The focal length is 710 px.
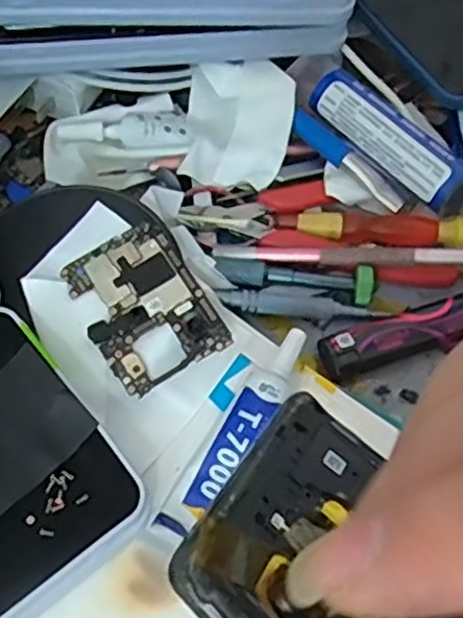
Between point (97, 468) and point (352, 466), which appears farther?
point (97, 468)

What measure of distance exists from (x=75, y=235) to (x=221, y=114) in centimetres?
10.7

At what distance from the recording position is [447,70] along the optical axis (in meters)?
0.447

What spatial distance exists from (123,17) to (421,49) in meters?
0.213

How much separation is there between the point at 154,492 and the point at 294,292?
0.107m

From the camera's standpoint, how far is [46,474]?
9.83 inches

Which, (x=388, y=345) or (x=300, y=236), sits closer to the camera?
(x=388, y=345)

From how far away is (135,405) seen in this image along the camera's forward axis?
0.280 metres

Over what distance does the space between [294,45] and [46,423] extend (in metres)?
0.215

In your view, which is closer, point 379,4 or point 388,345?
point 388,345

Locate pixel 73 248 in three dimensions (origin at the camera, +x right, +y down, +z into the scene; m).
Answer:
(-0.067, -0.026, 0.301)

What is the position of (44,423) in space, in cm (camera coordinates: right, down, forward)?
(-6.8, 4.1, 25.7)

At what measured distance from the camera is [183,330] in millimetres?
285

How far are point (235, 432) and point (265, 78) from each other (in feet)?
0.595

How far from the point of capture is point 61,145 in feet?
1.146

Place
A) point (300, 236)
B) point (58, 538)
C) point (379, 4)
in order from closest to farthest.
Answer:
1. point (58, 538)
2. point (300, 236)
3. point (379, 4)

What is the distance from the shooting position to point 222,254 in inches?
12.90

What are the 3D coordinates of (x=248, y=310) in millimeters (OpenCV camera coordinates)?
(7, 1, 312)

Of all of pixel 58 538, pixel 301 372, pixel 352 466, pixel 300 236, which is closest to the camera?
pixel 352 466

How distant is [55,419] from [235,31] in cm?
20.1

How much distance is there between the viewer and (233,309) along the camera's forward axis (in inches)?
12.28

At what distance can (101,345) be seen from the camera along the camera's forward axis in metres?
0.284

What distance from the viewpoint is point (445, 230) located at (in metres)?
0.333
